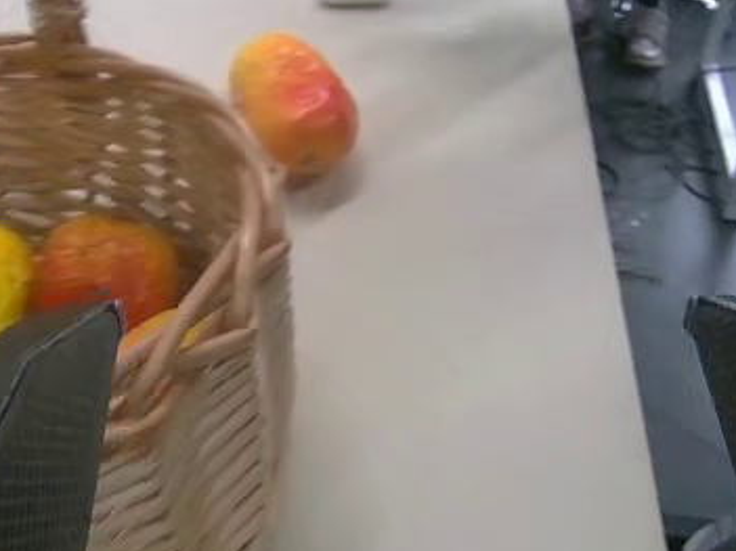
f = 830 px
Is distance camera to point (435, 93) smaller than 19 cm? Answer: No
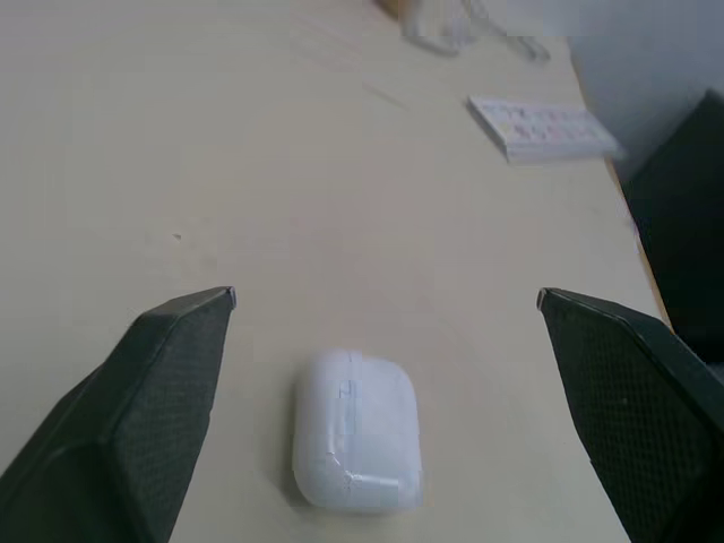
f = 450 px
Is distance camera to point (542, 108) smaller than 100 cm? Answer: Yes
